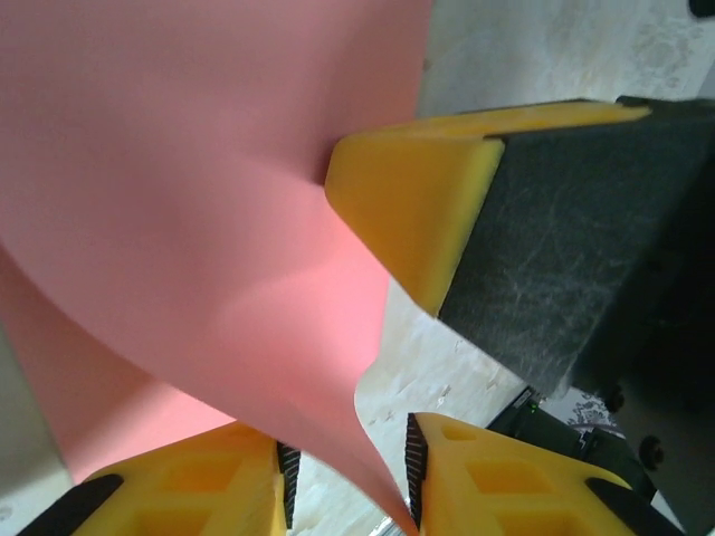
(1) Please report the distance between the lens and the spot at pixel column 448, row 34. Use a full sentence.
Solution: Relative to the camera, the spot at pixel column 448, row 34 sits at a depth of 4.6 inches.
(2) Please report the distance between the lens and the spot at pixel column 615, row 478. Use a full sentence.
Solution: Relative to the camera, the spot at pixel column 615, row 478 sits at a depth of 2.6 inches.
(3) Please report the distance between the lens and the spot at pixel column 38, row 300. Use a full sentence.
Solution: Relative to the camera, the spot at pixel column 38, row 300 sits at a depth of 2.7 inches.
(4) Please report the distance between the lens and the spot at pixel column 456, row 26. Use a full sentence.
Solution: Relative to the camera, the spot at pixel column 456, row 26 sits at a depth of 4.6 inches.
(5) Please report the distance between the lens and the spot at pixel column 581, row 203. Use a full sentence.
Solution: Relative to the camera, the spot at pixel column 581, row 203 sits at a depth of 2.9 inches.
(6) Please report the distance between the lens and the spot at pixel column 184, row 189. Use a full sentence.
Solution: Relative to the camera, the spot at pixel column 184, row 189 sits at a depth of 3.1 inches.
